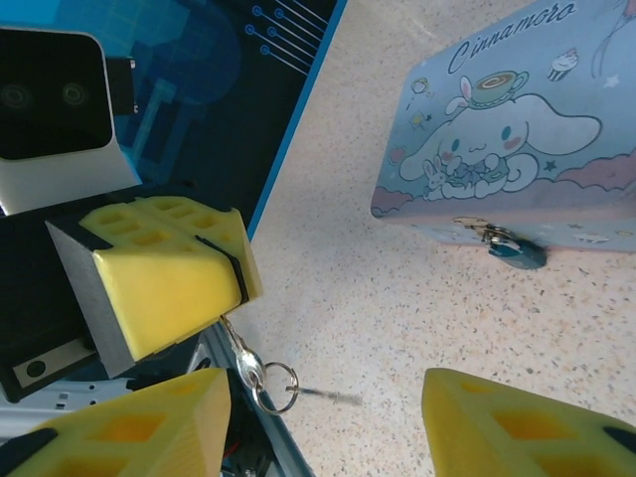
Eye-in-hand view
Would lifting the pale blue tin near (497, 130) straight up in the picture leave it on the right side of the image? yes
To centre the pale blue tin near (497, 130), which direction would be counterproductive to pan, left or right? left
